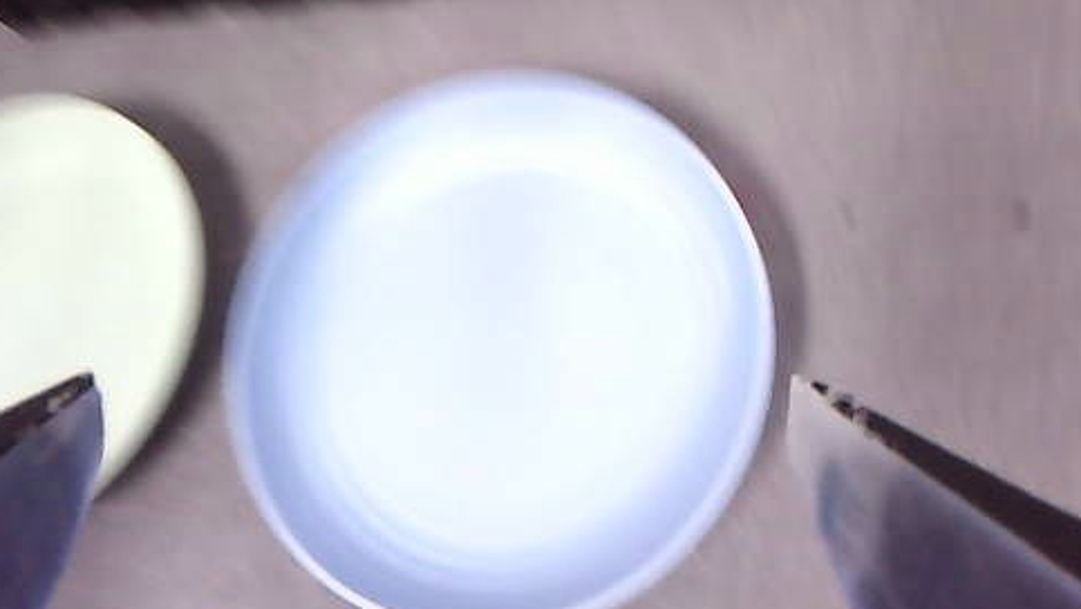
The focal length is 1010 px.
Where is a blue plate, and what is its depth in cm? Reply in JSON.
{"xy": [497, 348], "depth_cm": 37.9}
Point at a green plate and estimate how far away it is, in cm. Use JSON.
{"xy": [5, 267], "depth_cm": 47.6}
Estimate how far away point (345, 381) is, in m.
0.396
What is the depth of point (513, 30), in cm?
42.8
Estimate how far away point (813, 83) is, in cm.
37.3
